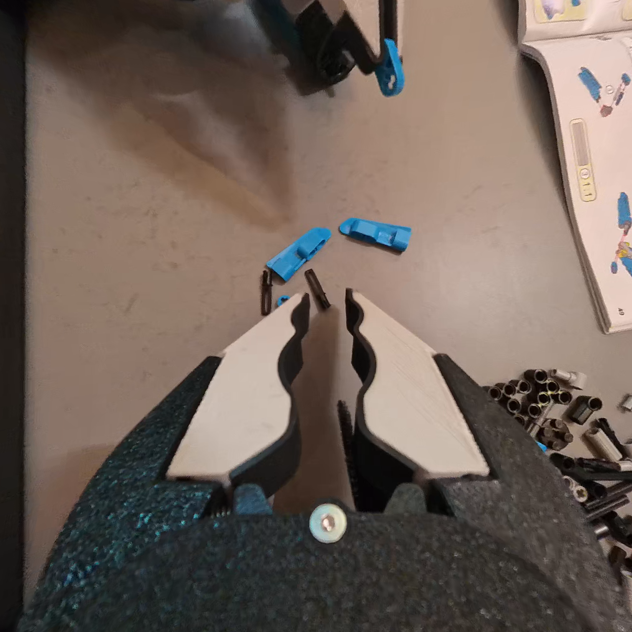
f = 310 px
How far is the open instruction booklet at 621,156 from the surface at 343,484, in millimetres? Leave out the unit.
241
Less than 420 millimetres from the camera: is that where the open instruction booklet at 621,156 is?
Yep
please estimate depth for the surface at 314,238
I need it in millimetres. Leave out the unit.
166
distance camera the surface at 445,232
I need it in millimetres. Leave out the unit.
174
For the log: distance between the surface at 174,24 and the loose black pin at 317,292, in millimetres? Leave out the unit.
186
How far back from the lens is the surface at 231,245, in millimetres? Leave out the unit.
173
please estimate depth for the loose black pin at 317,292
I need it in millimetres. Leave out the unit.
166
